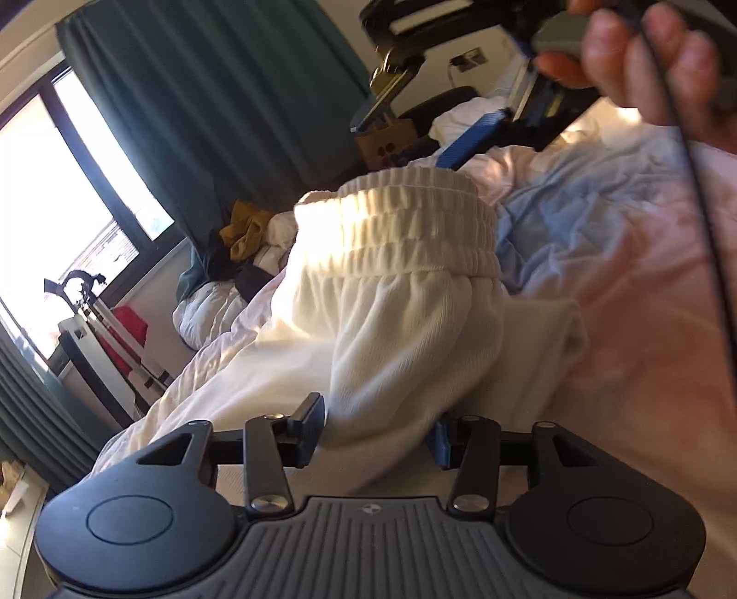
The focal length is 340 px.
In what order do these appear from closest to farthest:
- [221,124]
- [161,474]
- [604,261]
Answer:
[161,474], [604,261], [221,124]

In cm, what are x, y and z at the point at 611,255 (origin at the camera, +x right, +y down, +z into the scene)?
(17.6, -4.7, 20.6)

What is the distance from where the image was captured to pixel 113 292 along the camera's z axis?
1311mm

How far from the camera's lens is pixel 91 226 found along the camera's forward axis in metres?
1.276

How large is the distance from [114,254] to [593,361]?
1.921m

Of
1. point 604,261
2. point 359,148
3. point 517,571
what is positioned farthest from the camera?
point 359,148

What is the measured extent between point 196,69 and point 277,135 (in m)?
0.603

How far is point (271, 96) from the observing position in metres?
1.481

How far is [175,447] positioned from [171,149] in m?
1.643

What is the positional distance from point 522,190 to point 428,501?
430mm

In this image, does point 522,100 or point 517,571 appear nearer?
point 517,571

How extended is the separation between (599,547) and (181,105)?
6.098ft

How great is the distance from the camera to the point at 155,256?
4.705 feet

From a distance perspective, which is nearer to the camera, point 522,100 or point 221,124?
point 522,100

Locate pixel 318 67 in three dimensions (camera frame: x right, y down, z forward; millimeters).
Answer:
(-318, -1475, 1594)

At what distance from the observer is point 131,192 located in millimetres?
1354

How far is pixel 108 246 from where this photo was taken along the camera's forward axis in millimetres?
1346

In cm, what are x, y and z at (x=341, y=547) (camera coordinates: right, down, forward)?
(-0.5, 3.9, 4.9)

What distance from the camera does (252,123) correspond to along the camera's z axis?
57.42 inches

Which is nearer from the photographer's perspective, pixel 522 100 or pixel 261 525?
pixel 261 525

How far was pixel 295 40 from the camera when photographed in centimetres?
147.0

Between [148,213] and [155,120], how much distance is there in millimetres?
489

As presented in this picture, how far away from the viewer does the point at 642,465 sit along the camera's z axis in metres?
0.109
